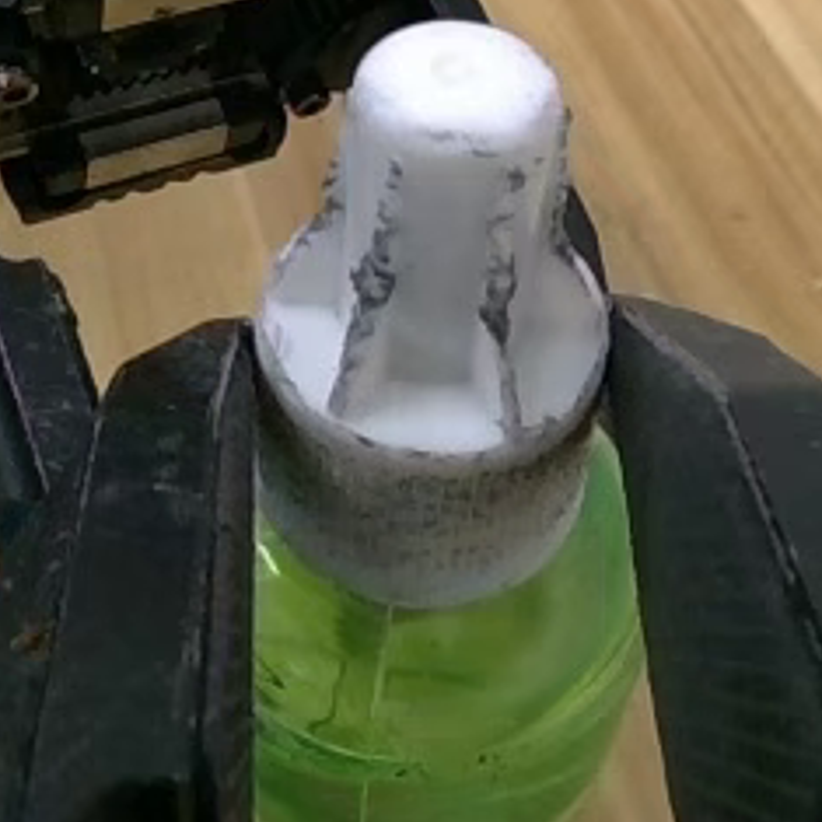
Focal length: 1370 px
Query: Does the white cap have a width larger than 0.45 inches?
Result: Yes.
